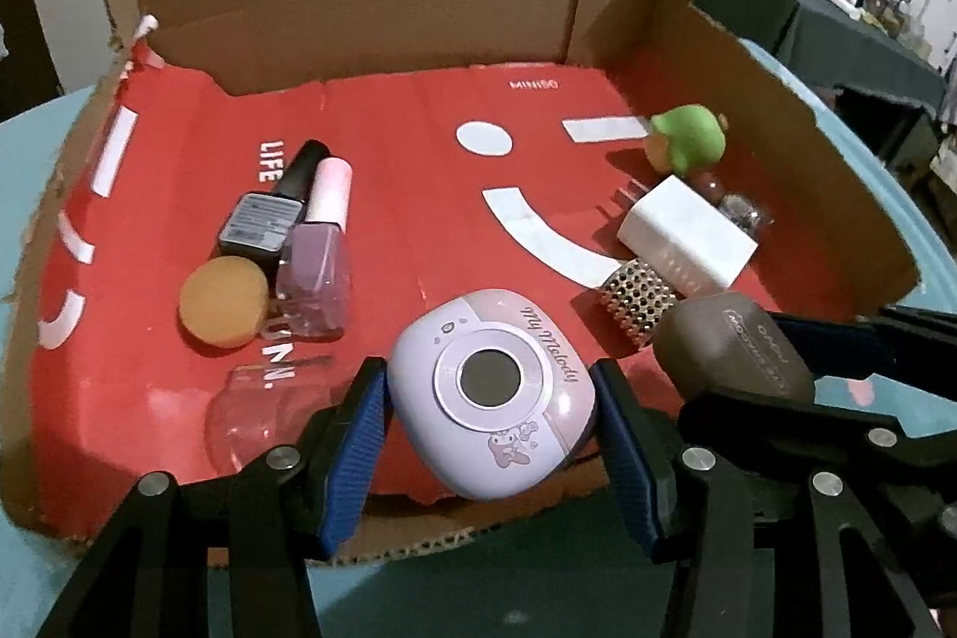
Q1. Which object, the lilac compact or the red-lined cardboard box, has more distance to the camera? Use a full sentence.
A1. Of the two, the lilac compact and the red-lined cardboard box, the farther is the red-lined cardboard box.

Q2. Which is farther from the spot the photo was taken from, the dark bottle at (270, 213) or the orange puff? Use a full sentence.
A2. Out of the dark bottle at (270, 213) and the orange puff, the one further from the camera is the dark bottle.

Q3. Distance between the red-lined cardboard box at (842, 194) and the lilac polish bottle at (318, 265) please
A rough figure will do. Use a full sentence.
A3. The actual distance between the red-lined cardboard box and the lilac polish bottle at (318, 265) is close to 25 cm.

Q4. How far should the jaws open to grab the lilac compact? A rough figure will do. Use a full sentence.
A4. The span of the lilac compact from edge to edge is 4 cm.

